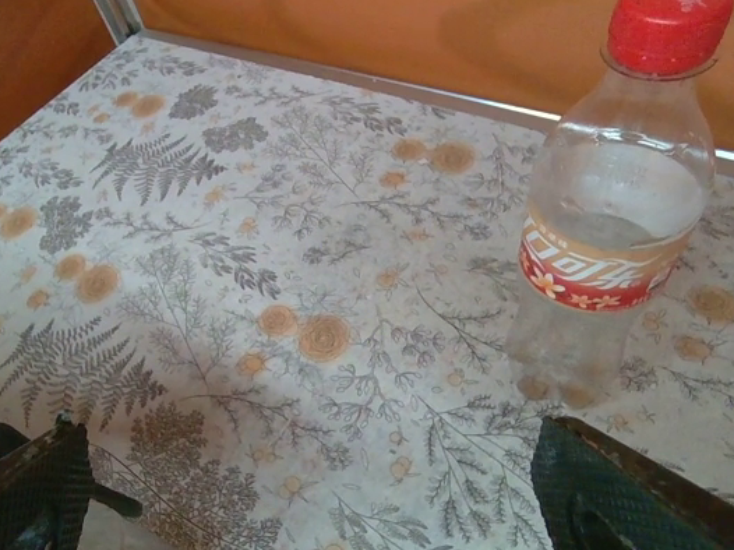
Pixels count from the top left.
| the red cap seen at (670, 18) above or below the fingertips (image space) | above |
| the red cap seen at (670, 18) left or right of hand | right |
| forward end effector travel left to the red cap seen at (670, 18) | 9.8 centimetres |
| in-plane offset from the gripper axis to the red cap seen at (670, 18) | right 10.2 centimetres, up 6.6 centimetres |
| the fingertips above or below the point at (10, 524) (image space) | above |
